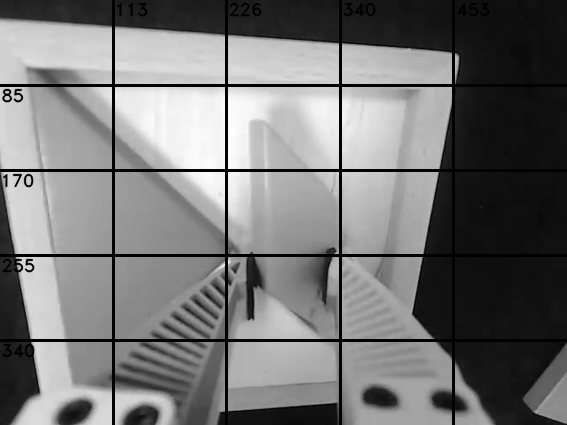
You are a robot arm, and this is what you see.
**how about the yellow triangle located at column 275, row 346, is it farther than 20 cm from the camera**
no

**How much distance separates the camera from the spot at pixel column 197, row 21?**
10.7 cm.

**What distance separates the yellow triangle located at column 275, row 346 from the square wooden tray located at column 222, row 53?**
Somewhere around 9.5 cm.

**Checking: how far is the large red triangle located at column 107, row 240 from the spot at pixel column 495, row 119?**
12.3 cm

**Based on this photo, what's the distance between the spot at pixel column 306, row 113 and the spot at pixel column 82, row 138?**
It comes to 6.2 cm.

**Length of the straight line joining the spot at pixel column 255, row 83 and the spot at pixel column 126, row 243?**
About 6.0 cm, straight-line.

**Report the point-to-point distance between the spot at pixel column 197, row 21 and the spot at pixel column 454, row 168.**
8.8 cm

